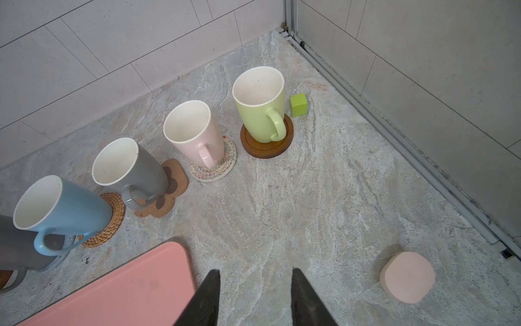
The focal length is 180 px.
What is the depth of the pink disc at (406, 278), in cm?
21.5
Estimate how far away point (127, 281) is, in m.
0.309
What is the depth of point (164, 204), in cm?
35.6
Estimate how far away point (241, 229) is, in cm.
31.0
